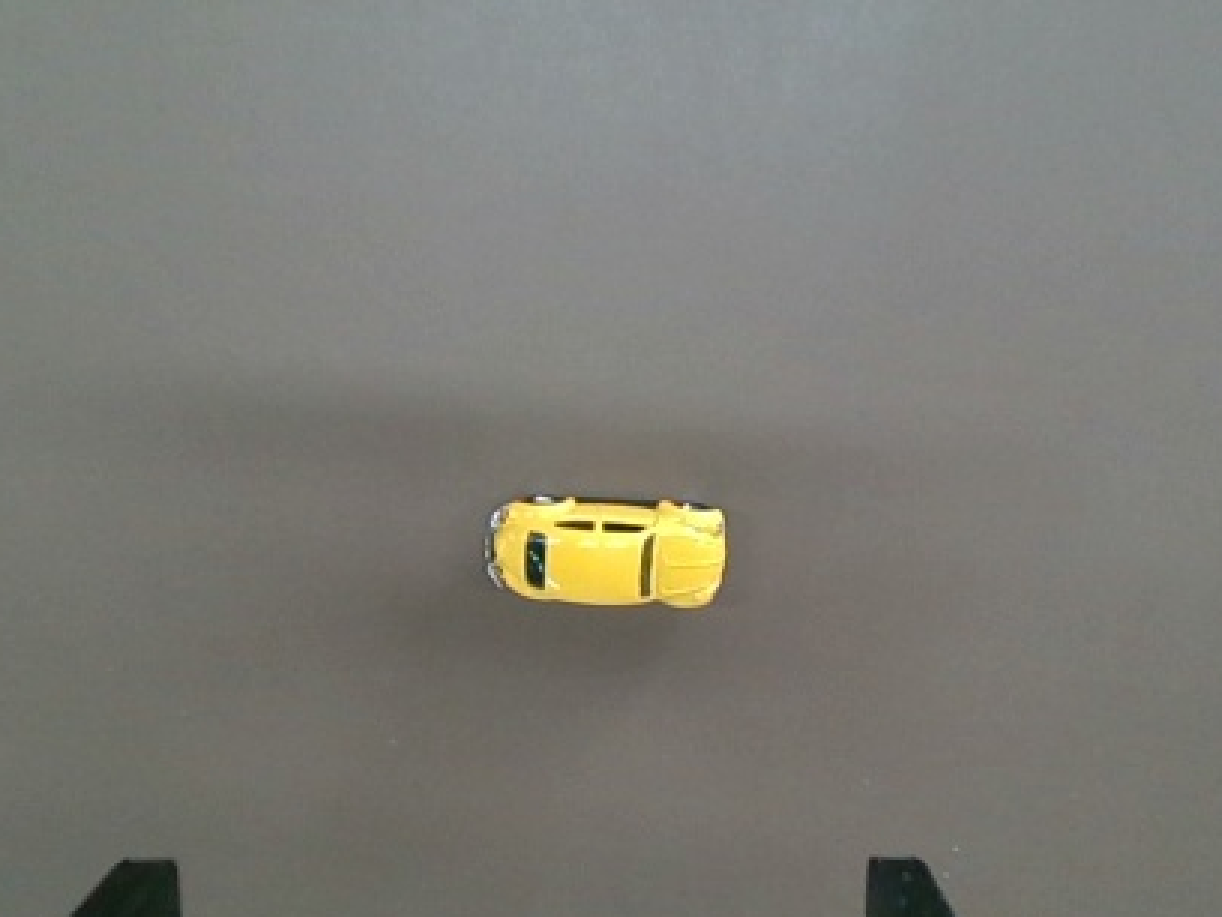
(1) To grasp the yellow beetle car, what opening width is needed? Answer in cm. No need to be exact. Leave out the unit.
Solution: 5
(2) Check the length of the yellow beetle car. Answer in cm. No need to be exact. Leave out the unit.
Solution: 11
